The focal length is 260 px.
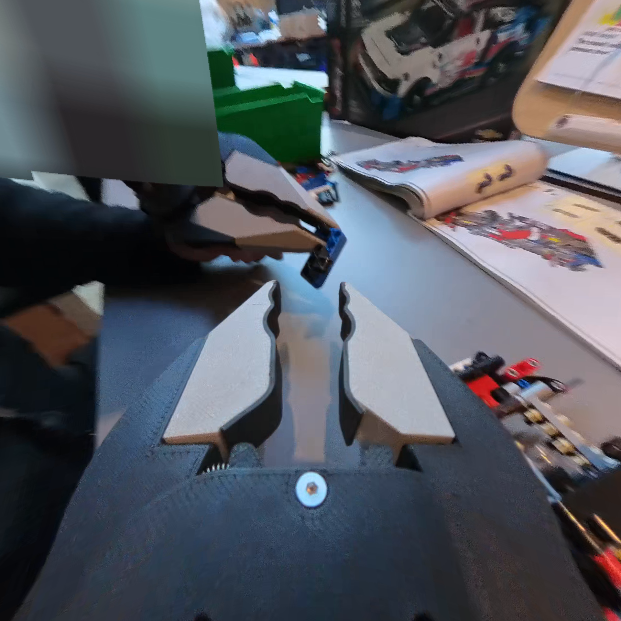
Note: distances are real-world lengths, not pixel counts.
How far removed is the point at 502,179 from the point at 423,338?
0.856 ft

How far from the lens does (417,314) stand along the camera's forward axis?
0.232 metres

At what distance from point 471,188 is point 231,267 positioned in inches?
12.03

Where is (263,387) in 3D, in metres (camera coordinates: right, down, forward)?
(-0.014, 0.022, 0.075)

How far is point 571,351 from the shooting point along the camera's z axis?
0.194 m

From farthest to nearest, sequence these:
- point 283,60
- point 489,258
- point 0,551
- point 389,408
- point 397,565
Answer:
point 283,60
point 489,258
point 0,551
point 389,408
point 397,565

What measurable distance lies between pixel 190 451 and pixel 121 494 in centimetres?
1.4

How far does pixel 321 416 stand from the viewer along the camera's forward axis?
180 millimetres

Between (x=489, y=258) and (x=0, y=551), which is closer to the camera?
(x=0, y=551)

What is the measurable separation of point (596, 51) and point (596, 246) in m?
0.227

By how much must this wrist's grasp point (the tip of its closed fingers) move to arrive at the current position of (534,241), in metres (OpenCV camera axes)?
(0.237, -0.059, 0.123)

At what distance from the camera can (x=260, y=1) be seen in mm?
4368

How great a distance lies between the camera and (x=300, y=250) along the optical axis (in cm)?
17.4

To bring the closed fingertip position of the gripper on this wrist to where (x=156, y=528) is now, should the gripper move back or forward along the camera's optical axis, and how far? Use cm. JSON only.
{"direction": "back", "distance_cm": 10.8}

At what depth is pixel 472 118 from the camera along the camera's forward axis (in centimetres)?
45.4

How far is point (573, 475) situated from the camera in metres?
0.119

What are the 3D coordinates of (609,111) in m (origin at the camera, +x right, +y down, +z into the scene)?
(0.327, -0.217, 0.285)

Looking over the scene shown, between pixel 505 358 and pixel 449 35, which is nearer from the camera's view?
pixel 505 358

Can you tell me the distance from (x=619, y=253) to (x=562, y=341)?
14.2 centimetres

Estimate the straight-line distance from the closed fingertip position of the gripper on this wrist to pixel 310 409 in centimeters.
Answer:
8.9

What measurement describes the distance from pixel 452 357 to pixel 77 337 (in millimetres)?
1160

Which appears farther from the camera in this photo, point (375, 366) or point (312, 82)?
point (312, 82)

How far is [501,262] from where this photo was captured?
260 millimetres

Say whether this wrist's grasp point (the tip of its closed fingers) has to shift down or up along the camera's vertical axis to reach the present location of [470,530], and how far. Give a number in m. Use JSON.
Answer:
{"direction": "down", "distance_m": 0.052}

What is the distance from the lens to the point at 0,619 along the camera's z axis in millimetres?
145

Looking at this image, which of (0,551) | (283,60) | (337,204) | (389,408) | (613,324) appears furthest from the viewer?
(283,60)

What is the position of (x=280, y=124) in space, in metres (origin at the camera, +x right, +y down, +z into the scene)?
(-0.051, -0.322, 0.451)
